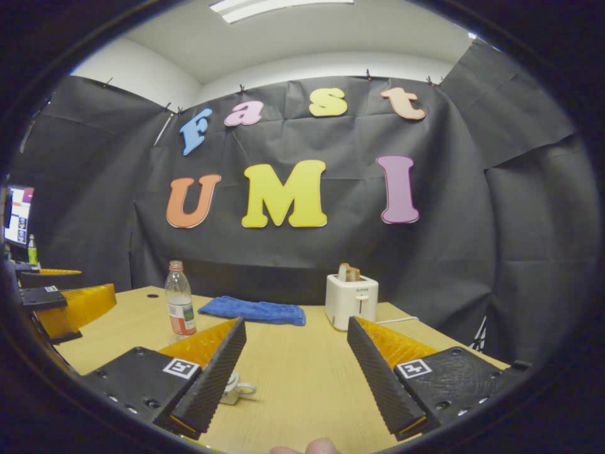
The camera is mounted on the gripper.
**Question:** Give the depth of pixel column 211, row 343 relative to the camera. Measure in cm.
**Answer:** 9.7 centimetres.

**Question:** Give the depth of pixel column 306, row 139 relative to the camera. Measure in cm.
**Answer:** 84.2 centimetres.

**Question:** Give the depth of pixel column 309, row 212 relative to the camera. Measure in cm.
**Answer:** 77.7 centimetres.

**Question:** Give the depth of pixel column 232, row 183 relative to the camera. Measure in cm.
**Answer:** 86.0 centimetres.

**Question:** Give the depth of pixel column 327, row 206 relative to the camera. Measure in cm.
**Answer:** 76.4 centimetres.

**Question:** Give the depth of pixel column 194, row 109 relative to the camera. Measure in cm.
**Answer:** 104.9 centimetres.

